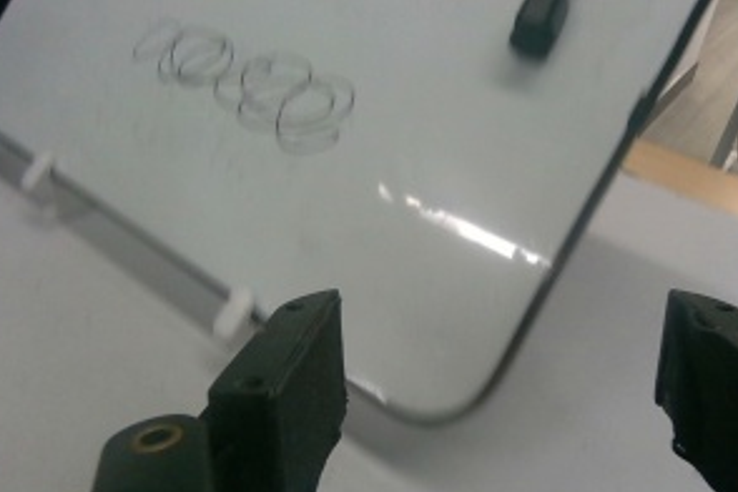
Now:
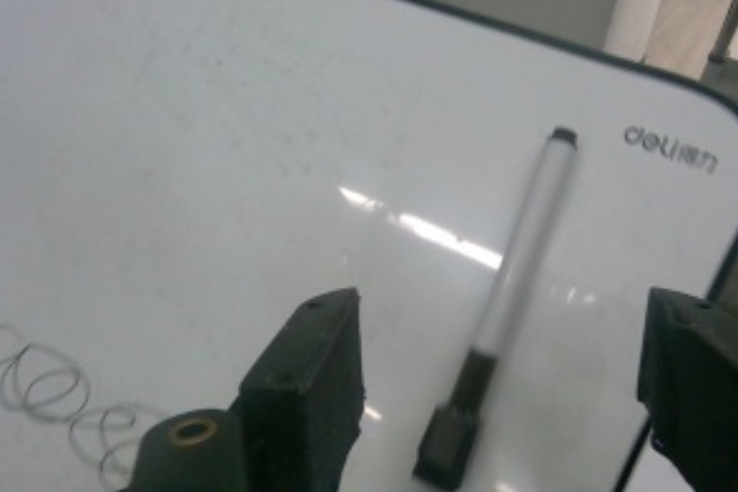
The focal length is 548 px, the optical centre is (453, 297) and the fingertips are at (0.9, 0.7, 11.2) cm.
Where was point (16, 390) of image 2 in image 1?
[171, 64]
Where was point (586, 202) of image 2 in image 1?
out of view
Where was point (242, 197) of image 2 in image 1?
out of view
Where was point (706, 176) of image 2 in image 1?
out of view
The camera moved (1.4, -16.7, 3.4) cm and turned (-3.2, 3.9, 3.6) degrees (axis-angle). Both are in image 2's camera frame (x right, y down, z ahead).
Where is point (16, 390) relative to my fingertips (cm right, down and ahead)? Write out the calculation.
Same point in image 1: (171, 64)
Lens distortion: small
Corrected for the turn = (171, 64) rotated by (3.2, -3.9, -3.6) degrees = (98, 37)
Disparity in y = 37 - 390 = -353 px
Pixels from centre = 37 - 297 = -260 px
Depth = (focal length · move down - pixels from centre · move ahead) / disparity = (548 · (-16.7) - (-260) · 3.4) / (-353) = (-9151.6 - (-884)) / (-353) = -8267.6 / (-353) = 23.4 cm
Right of the camera ≈ -18.9 cm
Down from the camera ≈ 4.0 cm
Offset = (right, down, depth) - fingertips = (-18.9, 4.0, 23.4) - (0.9, 0.7, 11.2) = (-19.8, 3.3, 12.2) cm
Would the fingertips close on that exact spot? no
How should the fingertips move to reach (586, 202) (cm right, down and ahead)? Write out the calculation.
Same point in image 1: out of view, so can't triangulate
Depth by eye ≈ 17.6 cm
Right of the camera = (x - centre x) · depth / focal length = (586 - 453) · 17.6 / 548 = 4.3 cm
Down from the camera = (y - centre y) · depth / focal length = (202 - 297) · 17.6 / 548 = -3.1 cm
Offset = (right, down, depth) - fingertips = (4.3, -3.1, 17.6) - (0.9, 0.7, 11.2) = (3.4, -3.8, 6.4) cm
Would the fingertips close on that exact spot? no
